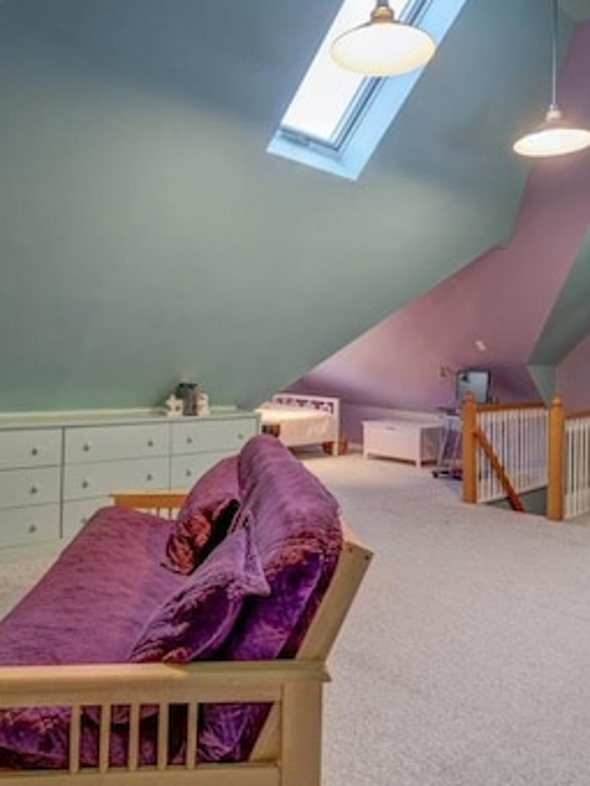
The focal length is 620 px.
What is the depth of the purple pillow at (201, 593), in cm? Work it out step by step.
Endpoints: (248, 531), (133, 661)
Actual span: about 36.9 cm
Apparent span = sqrt((248 - 133)^2 + (661 - 531)^2) = 174 px
Distance = focal length * actual span / apparent span = 620 * 36.9 / 174 = 131.5 cm
